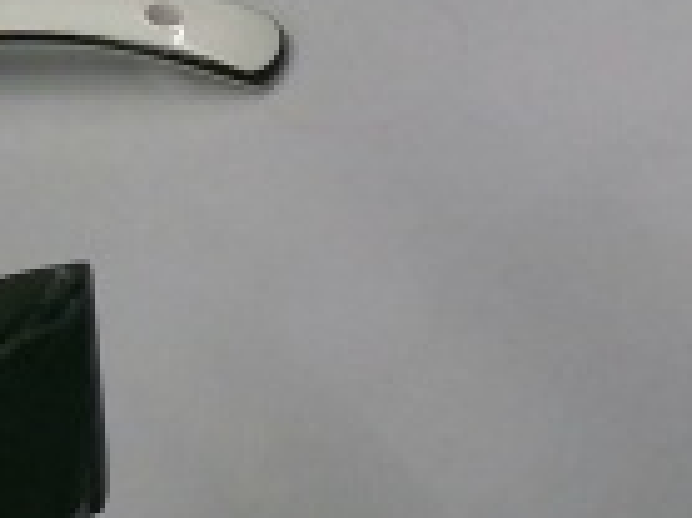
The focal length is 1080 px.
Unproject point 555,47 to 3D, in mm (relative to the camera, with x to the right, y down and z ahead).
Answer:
(37, -38, 188)

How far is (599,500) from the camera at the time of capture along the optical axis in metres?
0.136

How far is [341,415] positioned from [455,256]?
31 millimetres

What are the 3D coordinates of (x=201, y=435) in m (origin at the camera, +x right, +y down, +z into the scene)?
(-0.019, 0.024, 0.152)

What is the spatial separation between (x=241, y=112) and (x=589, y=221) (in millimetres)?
64

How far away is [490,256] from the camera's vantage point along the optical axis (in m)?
0.162

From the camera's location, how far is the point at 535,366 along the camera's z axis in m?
0.149

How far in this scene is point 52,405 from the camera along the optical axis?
78 mm

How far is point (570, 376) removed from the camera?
14.8 cm

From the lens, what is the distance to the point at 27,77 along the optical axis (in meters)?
0.203

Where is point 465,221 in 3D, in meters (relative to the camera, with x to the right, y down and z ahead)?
(0.019, -0.006, 0.167)

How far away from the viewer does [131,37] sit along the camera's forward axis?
0.616 feet

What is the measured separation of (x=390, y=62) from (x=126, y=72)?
0.048 meters

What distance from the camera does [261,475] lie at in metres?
0.146

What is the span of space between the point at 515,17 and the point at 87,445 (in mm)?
135

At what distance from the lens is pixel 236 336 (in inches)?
6.34
